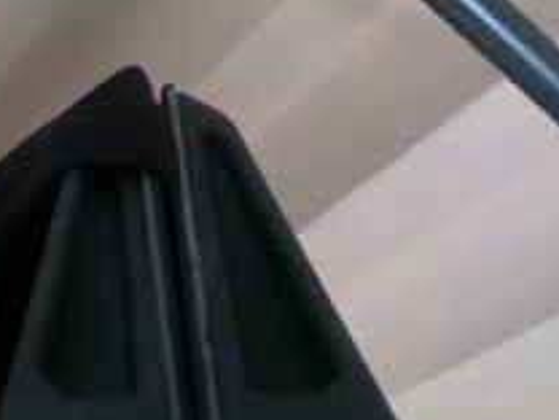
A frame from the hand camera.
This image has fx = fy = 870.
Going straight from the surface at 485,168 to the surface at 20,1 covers 386 mm.
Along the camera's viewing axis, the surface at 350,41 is 646 mm out.
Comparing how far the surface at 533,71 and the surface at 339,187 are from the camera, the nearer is the surface at 533,71.
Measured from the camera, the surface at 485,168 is 687 mm away.
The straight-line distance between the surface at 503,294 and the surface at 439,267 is 54 mm.
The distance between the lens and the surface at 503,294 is 767 mm.
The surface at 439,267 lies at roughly 766 mm from the camera.
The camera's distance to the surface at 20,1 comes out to 690 mm.
